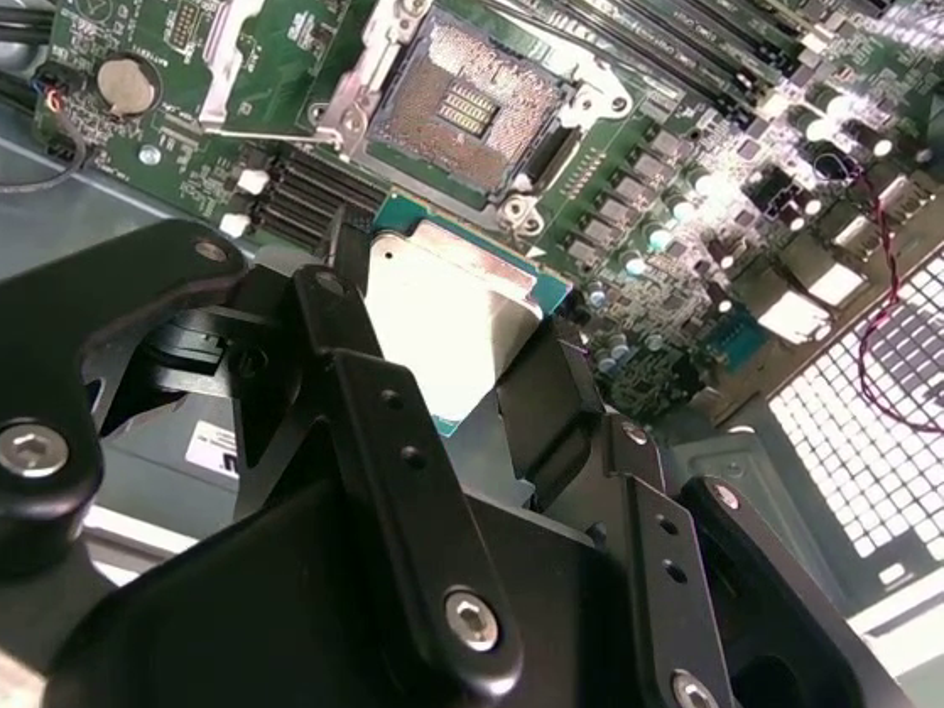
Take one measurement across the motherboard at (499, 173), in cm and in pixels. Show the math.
Real size ≈ 31.2 cm
Edge pixels: (108, 173), (933, 173)
Apparent size = 933 − 108 = 825 px
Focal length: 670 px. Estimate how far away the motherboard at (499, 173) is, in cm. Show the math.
Depth = focal length × real size / apparent size = 670 × 31.2 / 825 = 25.3 cm
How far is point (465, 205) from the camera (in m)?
0.27
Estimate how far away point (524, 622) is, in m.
0.08
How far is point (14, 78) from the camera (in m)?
0.26
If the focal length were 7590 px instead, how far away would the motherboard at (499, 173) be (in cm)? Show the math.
Depth = focal length × real size / apparent size = 7590 × 31.2 / 825 = 287.0 cm
